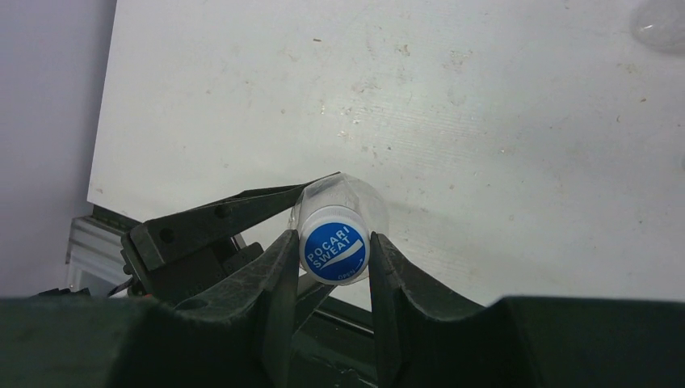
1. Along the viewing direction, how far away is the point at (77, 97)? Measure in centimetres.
Around 60.4 cm.
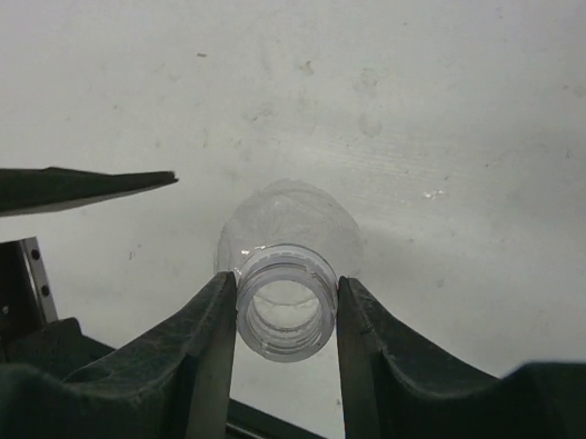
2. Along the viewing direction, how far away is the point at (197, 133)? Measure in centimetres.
Around 53.2 cm.
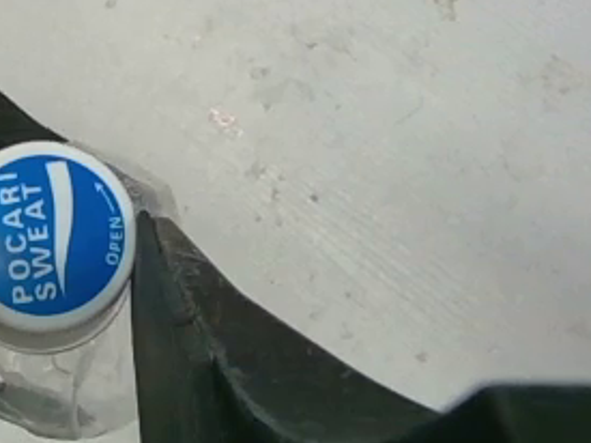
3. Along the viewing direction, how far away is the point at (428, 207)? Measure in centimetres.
Around 51.5 cm.
